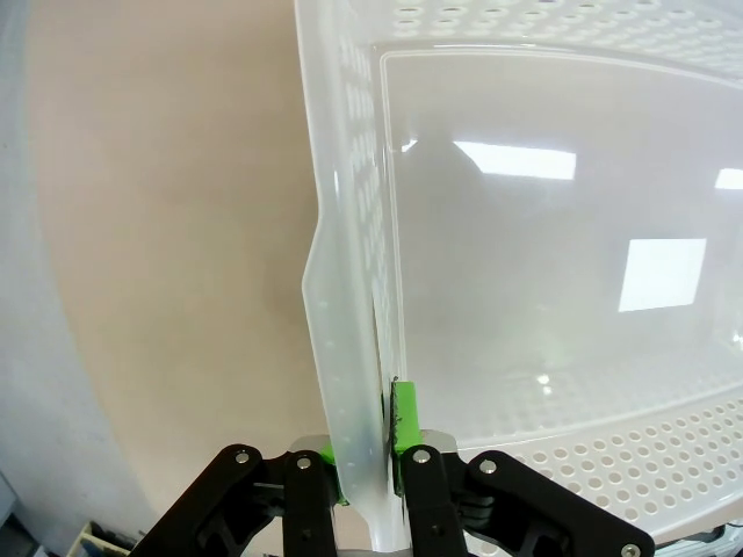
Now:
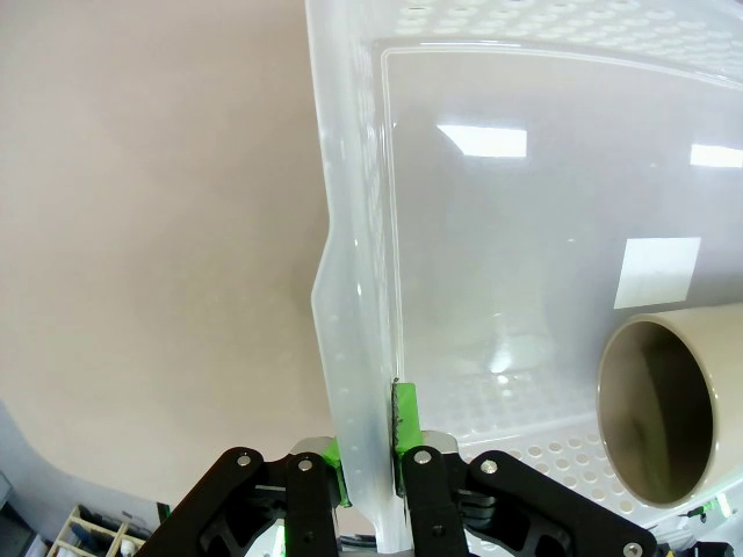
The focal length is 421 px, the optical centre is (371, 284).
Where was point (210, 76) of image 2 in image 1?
[614, 163]
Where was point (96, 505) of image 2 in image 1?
[110, 523]
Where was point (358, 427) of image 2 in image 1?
moved
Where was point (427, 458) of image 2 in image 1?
on the gripper
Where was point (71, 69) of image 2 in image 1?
[434, 97]
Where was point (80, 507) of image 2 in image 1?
[92, 524]
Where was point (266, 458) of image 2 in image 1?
hidden
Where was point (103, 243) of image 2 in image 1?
[429, 312]
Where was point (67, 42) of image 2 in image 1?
[431, 61]
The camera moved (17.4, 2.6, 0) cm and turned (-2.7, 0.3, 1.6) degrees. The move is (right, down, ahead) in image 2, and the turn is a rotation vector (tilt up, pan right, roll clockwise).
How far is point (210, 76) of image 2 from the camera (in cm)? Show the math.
Same point in image 1: (614, 163)
Lens distortion: too large to triangulate
Depth ≈ 15.7 cm
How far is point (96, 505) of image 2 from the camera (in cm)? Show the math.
Same point in image 1: (110, 523)
Lens distortion: too large to triangulate
Depth ≈ 208.4 cm
